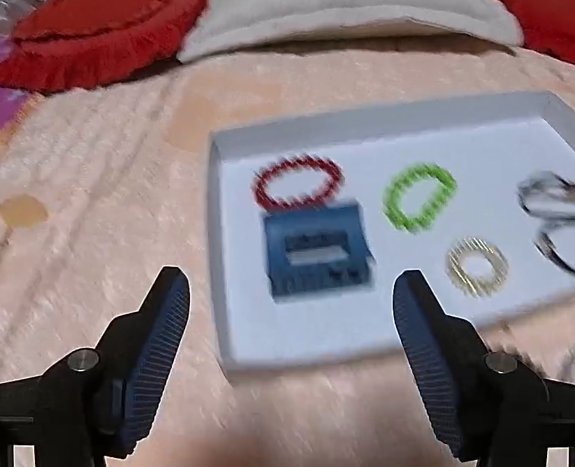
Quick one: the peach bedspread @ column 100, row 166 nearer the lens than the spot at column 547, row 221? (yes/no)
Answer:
no
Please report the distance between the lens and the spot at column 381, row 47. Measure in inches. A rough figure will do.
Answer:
Maybe 20 in.
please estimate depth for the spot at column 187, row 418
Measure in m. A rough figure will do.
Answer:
0.22 m, roughly.
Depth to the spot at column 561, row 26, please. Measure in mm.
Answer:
Depth: 466 mm.
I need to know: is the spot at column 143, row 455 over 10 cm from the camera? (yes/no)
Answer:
yes
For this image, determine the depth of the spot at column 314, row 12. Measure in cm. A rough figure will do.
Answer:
47 cm or so.
